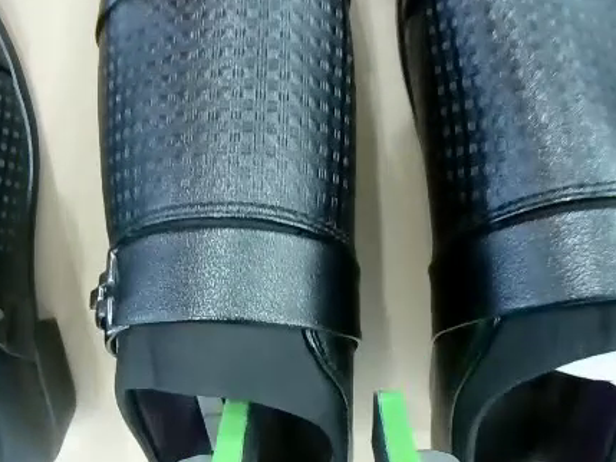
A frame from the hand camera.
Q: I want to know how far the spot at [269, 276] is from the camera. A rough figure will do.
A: About 12 cm
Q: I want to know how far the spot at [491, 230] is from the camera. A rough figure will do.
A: About 13 cm
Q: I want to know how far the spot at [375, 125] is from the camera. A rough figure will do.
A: About 19 cm
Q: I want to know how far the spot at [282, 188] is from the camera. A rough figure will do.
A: About 13 cm
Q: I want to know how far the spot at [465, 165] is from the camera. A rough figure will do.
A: About 14 cm
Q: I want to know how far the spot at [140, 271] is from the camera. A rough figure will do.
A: About 13 cm
